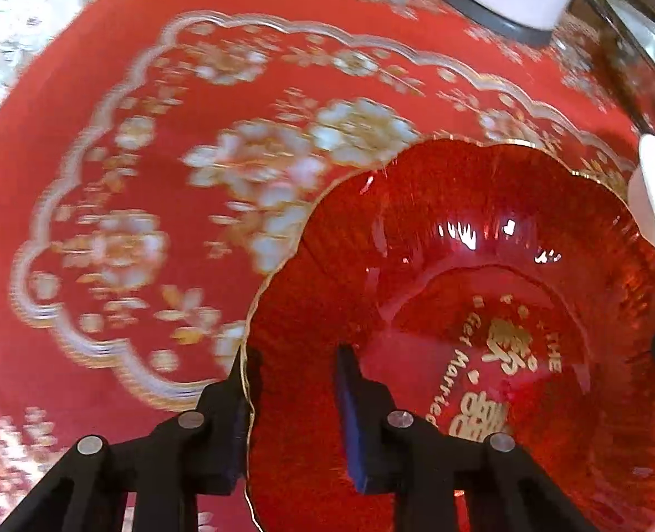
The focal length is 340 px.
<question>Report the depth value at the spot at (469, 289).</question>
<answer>The depth at the spot at (469, 289) is 0.145 m.</answer>
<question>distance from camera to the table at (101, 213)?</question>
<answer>The camera is separated from the table at (101, 213) by 0.168 m.</answer>
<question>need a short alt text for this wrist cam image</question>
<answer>Gripper at the rim of a shiny red dish on a floral cloth</answer>
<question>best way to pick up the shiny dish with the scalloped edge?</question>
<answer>grip the rim gently, keep it level</answer>
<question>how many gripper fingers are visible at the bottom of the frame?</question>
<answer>two</answer>
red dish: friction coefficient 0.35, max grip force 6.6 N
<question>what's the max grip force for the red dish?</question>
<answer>6.6 N</answer>
